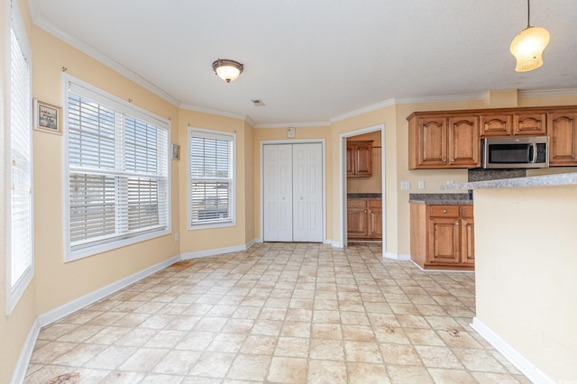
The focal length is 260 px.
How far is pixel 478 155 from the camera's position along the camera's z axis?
3.74 m

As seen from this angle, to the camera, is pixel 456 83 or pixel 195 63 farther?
pixel 456 83

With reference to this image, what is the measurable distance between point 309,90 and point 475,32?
195 cm

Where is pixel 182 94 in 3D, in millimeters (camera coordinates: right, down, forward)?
(-1562, -1443, 3859)

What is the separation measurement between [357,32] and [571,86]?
362 cm

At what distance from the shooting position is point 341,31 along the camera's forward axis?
7.68 feet

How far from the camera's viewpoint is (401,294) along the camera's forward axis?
276cm

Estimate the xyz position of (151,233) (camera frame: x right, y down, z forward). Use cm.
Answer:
(-185, 56, 351)

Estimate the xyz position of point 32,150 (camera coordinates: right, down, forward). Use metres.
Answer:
(-2.01, -0.32, 2.06)

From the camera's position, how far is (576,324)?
1.21m

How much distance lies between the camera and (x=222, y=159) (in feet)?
15.6

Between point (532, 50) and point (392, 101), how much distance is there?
238 cm

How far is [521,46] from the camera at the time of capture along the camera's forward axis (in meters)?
1.79

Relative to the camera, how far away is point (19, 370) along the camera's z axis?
152cm

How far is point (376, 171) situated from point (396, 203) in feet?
6.99

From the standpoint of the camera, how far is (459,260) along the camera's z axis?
11.3 feet

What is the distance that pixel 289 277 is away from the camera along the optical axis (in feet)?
11.0

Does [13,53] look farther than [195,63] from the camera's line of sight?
No

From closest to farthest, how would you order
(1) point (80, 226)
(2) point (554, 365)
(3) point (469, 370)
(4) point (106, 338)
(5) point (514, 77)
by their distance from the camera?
(2) point (554, 365) → (3) point (469, 370) → (4) point (106, 338) → (1) point (80, 226) → (5) point (514, 77)

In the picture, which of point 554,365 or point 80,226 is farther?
point 80,226

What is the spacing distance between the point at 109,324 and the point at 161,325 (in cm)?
44

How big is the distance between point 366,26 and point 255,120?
10.7 feet

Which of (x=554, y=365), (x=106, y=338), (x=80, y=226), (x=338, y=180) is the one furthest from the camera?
(x=338, y=180)
